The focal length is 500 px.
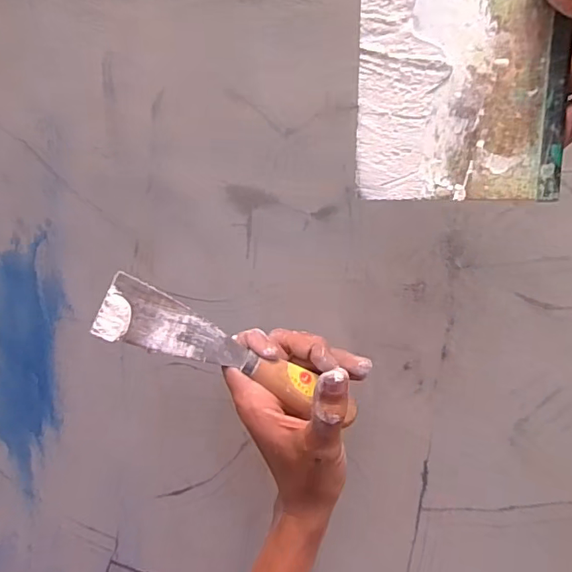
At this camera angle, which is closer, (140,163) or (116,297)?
(116,297)

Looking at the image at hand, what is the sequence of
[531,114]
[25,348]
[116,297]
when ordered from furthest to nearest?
1. [25,348]
2. [116,297]
3. [531,114]

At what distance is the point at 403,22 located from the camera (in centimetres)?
21.5

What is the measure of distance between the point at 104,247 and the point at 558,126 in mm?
302

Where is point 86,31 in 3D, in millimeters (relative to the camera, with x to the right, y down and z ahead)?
(-127, -162, 329)

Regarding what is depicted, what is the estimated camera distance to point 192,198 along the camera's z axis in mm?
359

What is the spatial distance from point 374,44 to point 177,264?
21.4 centimetres

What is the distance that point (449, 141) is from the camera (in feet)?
0.73

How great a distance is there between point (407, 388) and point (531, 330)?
9.7 centimetres

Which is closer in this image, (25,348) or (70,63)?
(70,63)

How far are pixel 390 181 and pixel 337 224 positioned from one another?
12.6 centimetres

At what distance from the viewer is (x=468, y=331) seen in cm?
35.8

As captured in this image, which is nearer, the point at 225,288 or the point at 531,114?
the point at 531,114

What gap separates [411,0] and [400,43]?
0.02m

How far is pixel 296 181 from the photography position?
1.127ft

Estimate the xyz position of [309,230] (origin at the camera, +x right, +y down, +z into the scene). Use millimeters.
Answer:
(16, -39, 353)

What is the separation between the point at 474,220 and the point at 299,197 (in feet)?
0.38

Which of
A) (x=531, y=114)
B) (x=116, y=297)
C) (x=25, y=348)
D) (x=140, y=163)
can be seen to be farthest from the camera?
(x=25, y=348)

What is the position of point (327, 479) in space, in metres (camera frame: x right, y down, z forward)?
(0.024, 0.114, 0.290)

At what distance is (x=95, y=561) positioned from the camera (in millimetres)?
476

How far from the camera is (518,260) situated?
340 millimetres

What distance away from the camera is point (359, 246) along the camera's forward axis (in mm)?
352

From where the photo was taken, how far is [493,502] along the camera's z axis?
1.293ft
